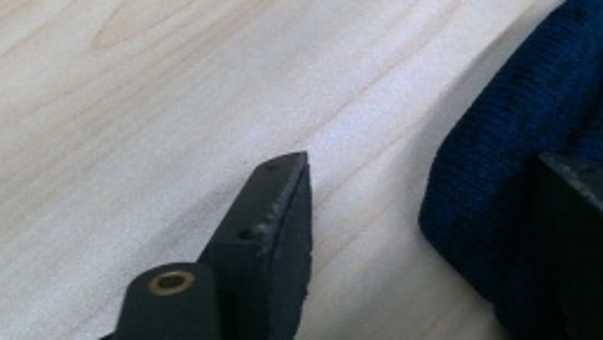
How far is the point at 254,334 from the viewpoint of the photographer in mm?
72

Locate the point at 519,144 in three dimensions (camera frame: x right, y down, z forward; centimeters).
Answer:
(4.1, -0.5, 9.1)

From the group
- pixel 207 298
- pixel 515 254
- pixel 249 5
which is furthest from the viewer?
pixel 249 5

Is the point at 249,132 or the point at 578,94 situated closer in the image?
the point at 578,94

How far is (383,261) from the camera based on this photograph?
11.0 centimetres

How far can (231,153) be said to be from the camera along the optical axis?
0.120m

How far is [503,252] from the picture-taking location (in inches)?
3.57

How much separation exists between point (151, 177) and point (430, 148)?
0.064 meters

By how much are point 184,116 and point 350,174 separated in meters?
0.041

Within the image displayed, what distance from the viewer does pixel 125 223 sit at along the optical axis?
0.380 ft

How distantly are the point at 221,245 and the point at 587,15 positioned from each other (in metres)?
0.083

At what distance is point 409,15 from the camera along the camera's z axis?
0.131 meters

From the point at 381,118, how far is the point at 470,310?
4.8 cm

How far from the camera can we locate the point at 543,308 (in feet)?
0.277

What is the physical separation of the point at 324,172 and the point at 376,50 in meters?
0.035

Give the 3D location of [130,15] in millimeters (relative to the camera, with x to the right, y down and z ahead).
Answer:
(-42, -39, 134)

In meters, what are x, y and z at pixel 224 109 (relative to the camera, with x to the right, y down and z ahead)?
(-0.018, -0.014, 0.124)

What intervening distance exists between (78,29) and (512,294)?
118 millimetres

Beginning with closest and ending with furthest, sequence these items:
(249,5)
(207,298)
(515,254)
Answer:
(207,298) < (515,254) < (249,5)

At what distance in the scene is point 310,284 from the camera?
109mm

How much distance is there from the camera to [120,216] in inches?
4.58

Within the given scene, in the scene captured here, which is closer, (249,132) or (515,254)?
(515,254)

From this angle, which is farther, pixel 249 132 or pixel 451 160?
pixel 249 132
